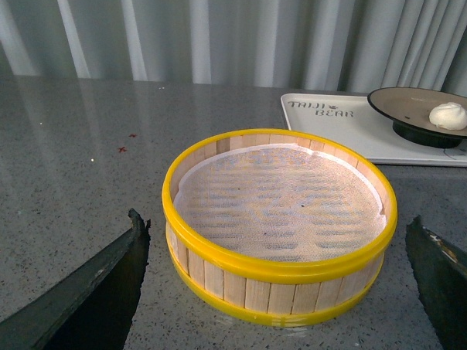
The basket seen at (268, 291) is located 133 mm from the end effector's fingertips.
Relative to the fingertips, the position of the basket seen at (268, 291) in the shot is lower.
